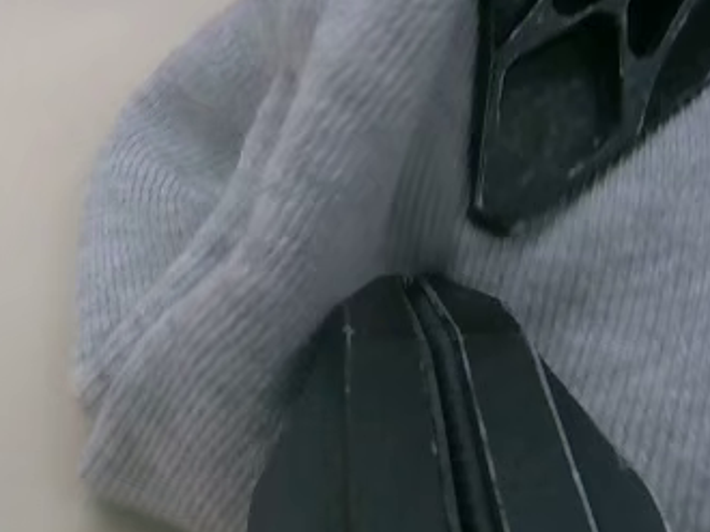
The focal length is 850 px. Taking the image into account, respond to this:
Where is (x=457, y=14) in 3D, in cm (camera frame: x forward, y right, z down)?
(8.8, 1.1, -2.6)

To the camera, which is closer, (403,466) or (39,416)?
(403,466)

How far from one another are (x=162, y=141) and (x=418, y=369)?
0.213 feet

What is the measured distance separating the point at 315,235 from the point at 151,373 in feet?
0.08

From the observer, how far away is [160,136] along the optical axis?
0.12 meters

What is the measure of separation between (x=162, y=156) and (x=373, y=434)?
67 millimetres

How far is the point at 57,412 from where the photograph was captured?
0.11 meters

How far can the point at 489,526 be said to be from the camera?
0.199ft

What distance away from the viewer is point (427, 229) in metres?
0.10

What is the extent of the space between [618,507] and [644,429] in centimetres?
2.3

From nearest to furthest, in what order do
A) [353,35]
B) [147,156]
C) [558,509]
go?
1. [558,509]
2. [353,35]
3. [147,156]

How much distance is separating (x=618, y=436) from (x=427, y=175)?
3.3cm

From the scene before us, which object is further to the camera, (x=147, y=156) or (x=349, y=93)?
(x=147, y=156)

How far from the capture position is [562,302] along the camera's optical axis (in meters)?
0.10

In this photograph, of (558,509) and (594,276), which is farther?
(594,276)

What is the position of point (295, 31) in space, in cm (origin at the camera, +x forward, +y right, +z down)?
(9.9, -0.7, -2.8)

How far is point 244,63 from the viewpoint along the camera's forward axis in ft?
0.39

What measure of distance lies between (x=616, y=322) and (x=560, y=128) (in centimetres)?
2.3

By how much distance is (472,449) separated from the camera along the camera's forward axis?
0.07m

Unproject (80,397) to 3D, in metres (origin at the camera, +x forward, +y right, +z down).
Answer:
(0.105, -0.034, 0.016)

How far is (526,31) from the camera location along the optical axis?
9.9 centimetres

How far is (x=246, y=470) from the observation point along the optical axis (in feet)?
0.28

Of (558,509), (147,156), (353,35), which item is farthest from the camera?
(147,156)
